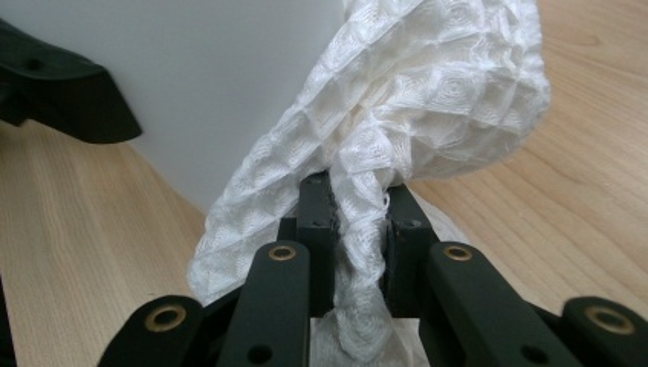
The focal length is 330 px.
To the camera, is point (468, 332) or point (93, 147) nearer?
point (468, 332)

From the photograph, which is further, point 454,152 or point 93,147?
point 93,147

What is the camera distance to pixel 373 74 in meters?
0.09

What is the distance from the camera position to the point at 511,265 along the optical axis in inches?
5.62

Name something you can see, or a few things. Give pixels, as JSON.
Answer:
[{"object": "white cylinder wall", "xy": [220, 69]}]

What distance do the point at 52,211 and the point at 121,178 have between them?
0.04m

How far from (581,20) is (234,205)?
0.25 m

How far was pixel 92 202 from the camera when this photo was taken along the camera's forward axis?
19.0 cm

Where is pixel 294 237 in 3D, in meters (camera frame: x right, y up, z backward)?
(-0.007, -0.014, -0.083)

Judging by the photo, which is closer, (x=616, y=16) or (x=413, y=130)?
(x=413, y=130)

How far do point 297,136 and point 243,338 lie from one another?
56mm

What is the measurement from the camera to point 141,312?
0.06m

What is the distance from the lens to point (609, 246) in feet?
0.46

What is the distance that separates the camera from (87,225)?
0.599 ft

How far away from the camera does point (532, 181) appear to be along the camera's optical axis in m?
0.16

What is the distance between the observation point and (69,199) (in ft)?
0.63

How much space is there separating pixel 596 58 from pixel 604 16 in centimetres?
4.2

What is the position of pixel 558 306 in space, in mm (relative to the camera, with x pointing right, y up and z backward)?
(95, -50, -133)
